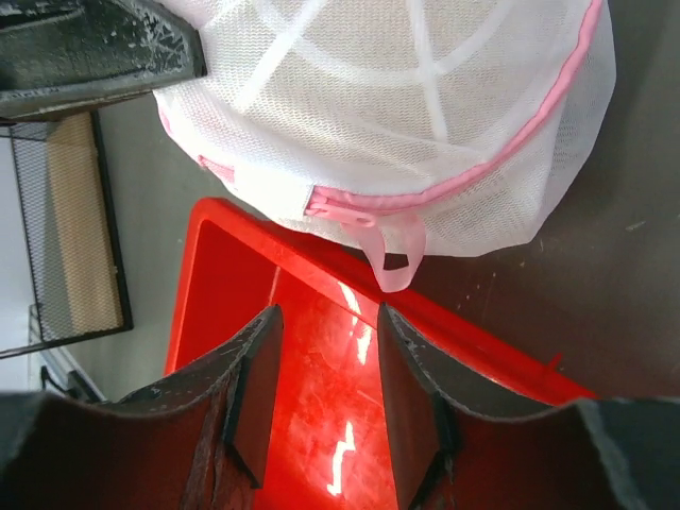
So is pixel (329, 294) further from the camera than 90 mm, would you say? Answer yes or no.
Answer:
Yes.
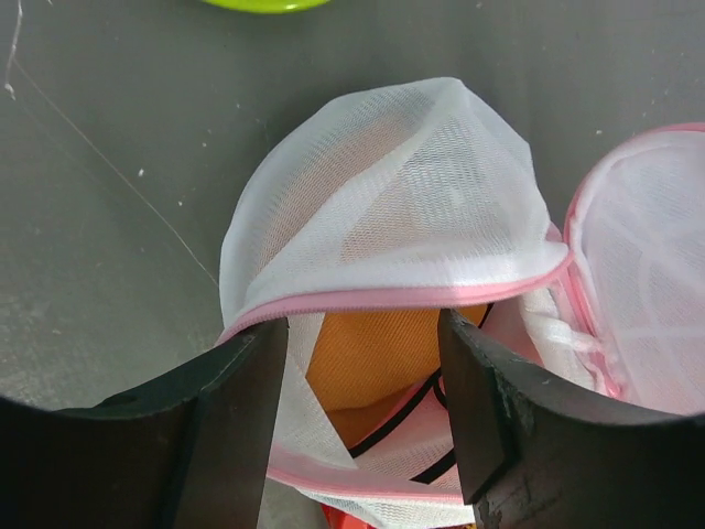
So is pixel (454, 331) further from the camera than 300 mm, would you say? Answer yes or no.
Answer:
No.
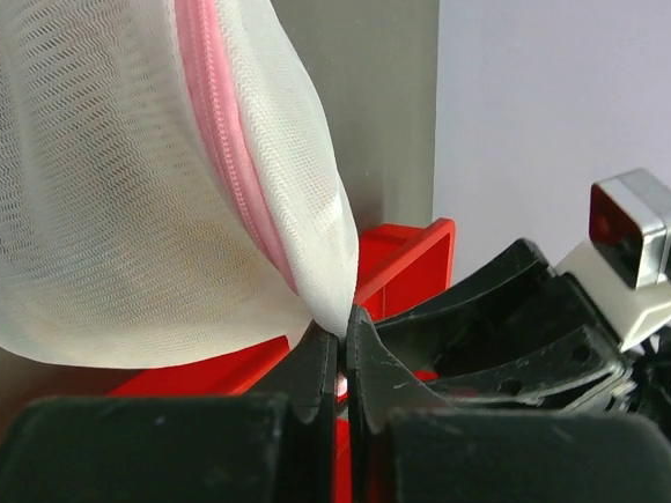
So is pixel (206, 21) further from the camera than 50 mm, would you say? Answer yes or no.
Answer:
Yes.
